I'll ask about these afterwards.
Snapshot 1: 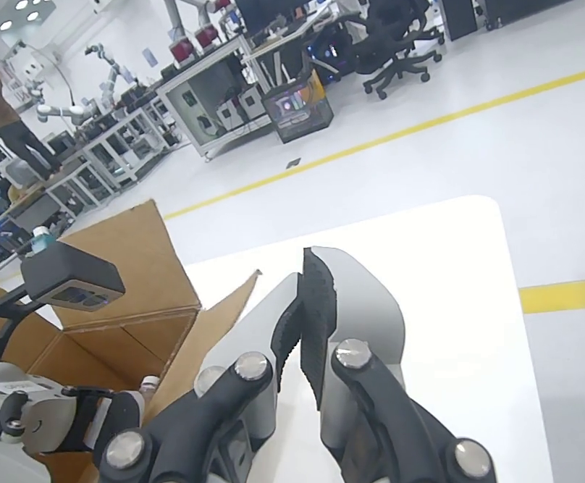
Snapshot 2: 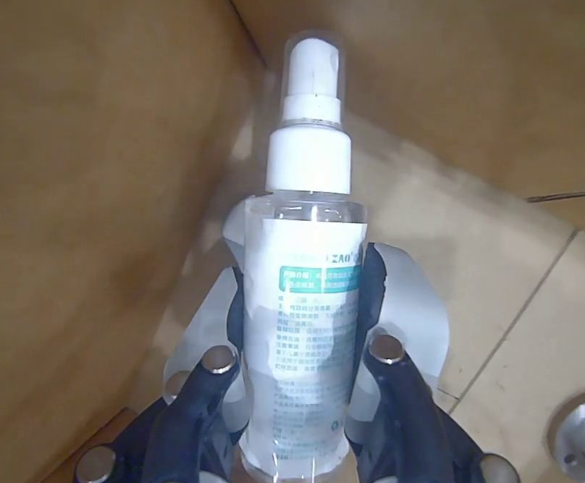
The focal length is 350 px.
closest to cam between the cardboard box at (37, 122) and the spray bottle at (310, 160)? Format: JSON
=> {"estimate": "cardboard box"}
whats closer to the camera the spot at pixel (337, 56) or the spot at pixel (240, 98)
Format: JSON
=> {"estimate": "spot at pixel (337, 56)"}
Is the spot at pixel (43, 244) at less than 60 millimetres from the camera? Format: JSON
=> {"estimate": false}
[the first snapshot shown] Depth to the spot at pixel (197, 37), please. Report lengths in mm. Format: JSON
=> {"estimate_mm": 4027}
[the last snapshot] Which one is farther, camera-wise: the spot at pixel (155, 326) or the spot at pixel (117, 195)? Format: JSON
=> {"estimate": "spot at pixel (155, 326)"}
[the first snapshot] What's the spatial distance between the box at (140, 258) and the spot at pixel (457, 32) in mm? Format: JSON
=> {"estimate_mm": 3799}
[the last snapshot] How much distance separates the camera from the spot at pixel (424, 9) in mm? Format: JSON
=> {"estimate_mm": 89}
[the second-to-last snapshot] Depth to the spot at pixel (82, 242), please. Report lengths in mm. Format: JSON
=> {"estimate_mm": 432}
